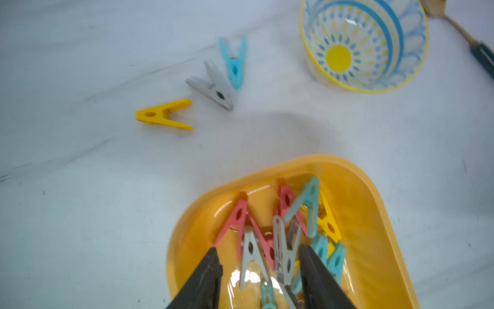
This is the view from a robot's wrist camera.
> Suppose someone mistakenly exchanged the positions of the teal-blue clothespin located at (x=234, y=61) and the yellow clothespin located at (x=153, y=115). Would the teal-blue clothespin located at (x=234, y=61) end up on the left or right of the yellow clothespin located at (x=153, y=115) from this camera's view?
1) right 2) left
2
> Suppose a toss meant for the yellow clothespin located at (x=153, y=115) hit the teal-blue clothespin located at (x=234, y=61) instead. Did it go wide to the left or right of the target, as seen by the camera?
1) right 2) left
1
> If a horizontal line swept up the image from its bottom edge, which would it touch first, the teal-blue clothespin located at (x=234, y=61) or the yellow clothespin located at (x=153, y=115)?
1) the yellow clothespin 2) the teal-blue clothespin
1
